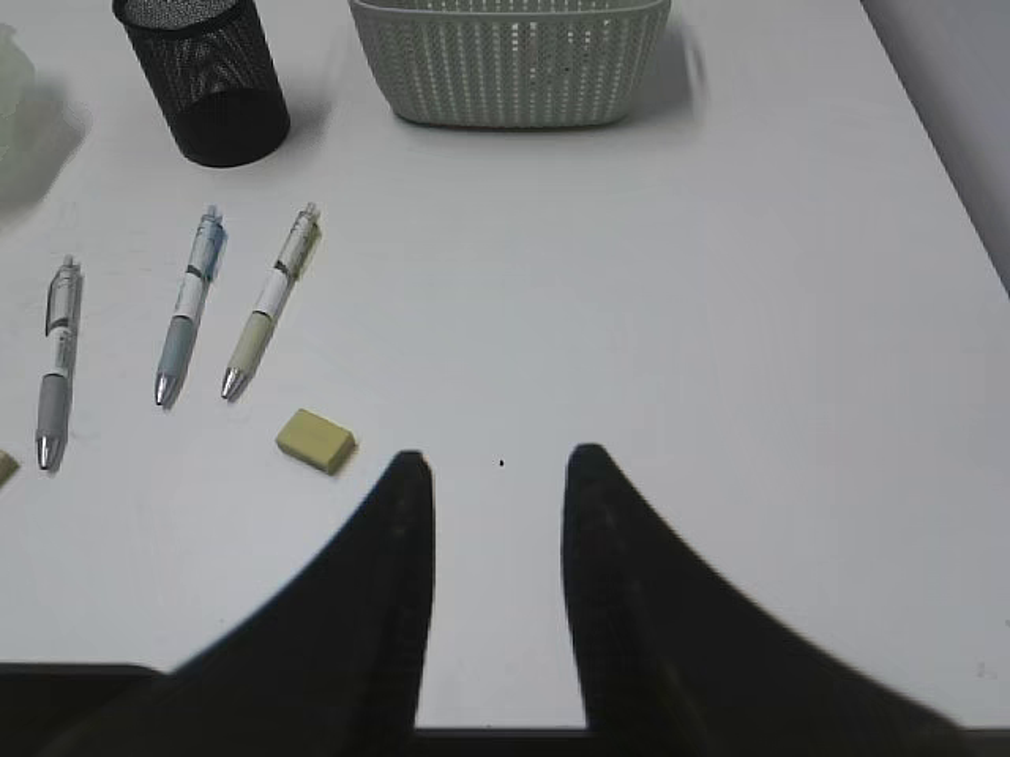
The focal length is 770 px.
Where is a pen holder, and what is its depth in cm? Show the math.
Location: (207, 81)
Endpoints: (154, 90), (270, 54)
Span in pixels = sqrt((270 - 154)**2 + (90 - 54)**2) = 121 px
Actual span ~ 7.4 cm
Depth = focal length * actual span / span in pixels = 770 * 7.4 / 121 = 47.1 cm
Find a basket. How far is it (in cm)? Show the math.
Location: (505, 65)
Endpoints: (370, 65), (646, 65)
Span in pixels = 646 - 370 = 276 px
Actual span ~ 17.8 cm
Depth = focal length * actual span / span in pixels = 770 * 17.8 / 276 = 49.7 cm
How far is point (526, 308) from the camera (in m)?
0.434
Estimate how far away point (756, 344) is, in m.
0.413
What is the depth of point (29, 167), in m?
0.522
